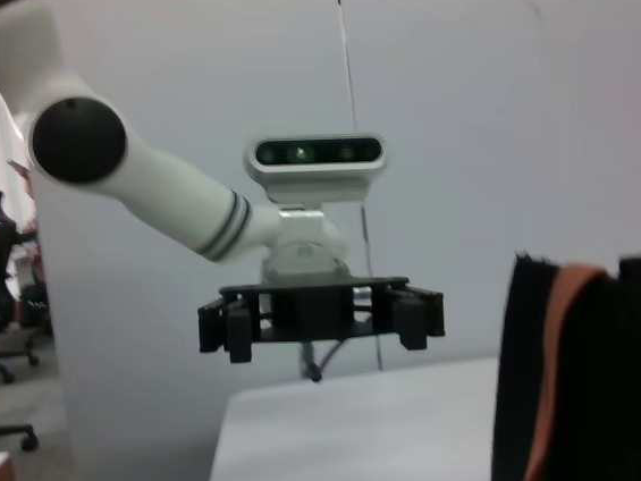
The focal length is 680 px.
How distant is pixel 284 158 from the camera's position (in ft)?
1.724

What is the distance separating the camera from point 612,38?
0.849 metres

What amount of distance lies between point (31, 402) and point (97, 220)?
117.22 inches

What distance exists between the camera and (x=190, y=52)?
0.830m

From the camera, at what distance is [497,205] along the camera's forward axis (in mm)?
864

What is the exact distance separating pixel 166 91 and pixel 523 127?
0.442 meters

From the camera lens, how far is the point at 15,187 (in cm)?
522.0

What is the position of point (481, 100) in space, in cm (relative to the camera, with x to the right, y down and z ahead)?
(19.9, -17.4, 85.1)

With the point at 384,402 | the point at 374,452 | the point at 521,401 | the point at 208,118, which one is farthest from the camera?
the point at 208,118

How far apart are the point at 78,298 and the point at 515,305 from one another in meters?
0.619

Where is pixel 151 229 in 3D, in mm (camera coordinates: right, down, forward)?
(-207, -13, 845)

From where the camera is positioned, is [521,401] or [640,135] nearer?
[521,401]

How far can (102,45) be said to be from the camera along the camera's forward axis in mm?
823

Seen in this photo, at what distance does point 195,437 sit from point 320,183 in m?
0.475

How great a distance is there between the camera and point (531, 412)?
13.99 inches

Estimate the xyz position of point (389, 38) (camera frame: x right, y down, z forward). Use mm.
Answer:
(85, -248, 840)

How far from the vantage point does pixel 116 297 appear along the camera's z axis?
2.791ft

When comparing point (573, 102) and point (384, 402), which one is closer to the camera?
point (384, 402)

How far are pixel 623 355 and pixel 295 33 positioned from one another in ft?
2.032

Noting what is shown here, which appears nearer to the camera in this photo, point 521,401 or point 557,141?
point 521,401

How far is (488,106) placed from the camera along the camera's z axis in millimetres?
852

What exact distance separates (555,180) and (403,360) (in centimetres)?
29.6

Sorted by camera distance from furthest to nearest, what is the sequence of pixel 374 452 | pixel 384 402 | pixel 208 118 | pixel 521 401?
pixel 208 118, pixel 384 402, pixel 374 452, pixel 521 401
